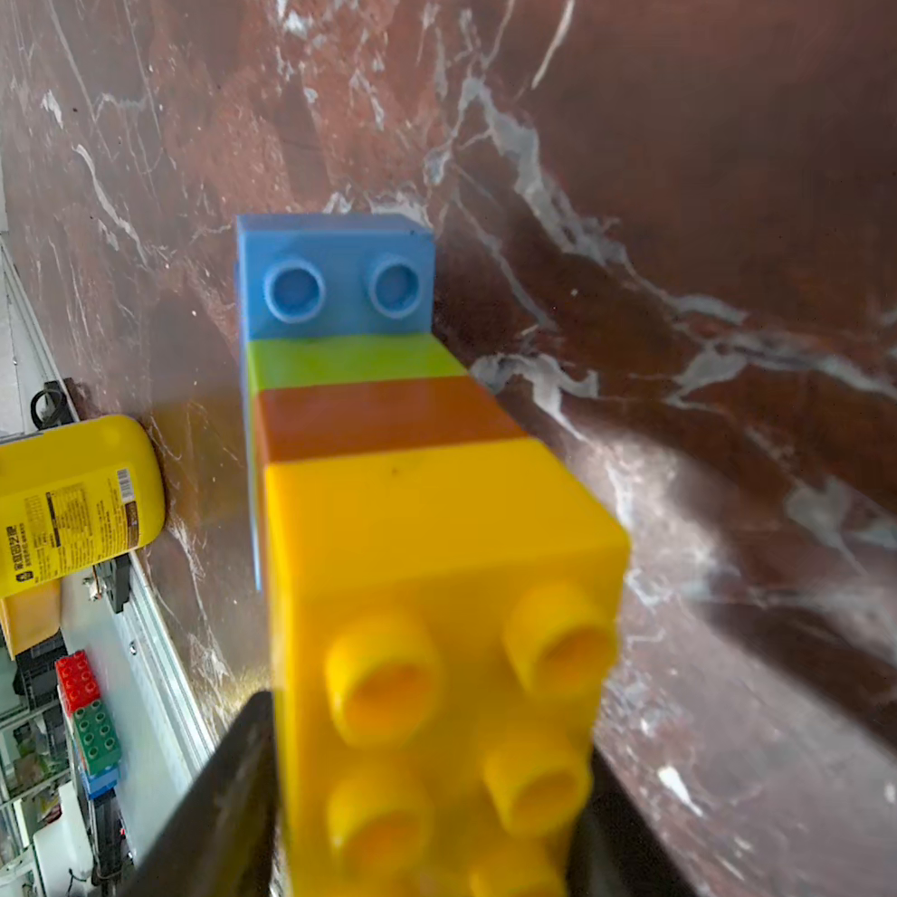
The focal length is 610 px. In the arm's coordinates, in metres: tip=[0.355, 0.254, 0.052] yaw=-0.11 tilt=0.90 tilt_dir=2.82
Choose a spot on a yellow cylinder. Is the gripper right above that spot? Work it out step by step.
Yellow cylinder: pixel (23, 512)
Spot straight below the gripper: (576, 599)
Offset right in the image ~ -0.259 m
Offset up in the image ~ -0.073 m, ignoring height (the point only appears above the landing spot because of the viewpoint)
Image right, in the arm's axes = (cos(yaw), sin(yaw)) = (cos(-0.11), sin(-0.11)) = (0.994, -0.110)
Image up, in the arm's axes = (-sin(yaw), cos(yaw)) = (0.110, 0.994)
Move = offset right * image right + offset up * image up = -0.259 * (0.994, -0.110) + (-0.073) * (0.110, 0.994) = (-0.265, -0.044) m
New position = tip + move = (0.355, 0.254) + (-0.265, -0.044) = (0.090, 0.210) m
Length of the move = sqrt((-0.265)**2 + (-0.044)**2) = 0.269 m
Lined up (within 0.02 m)? 0.269 >= 0.02, so no
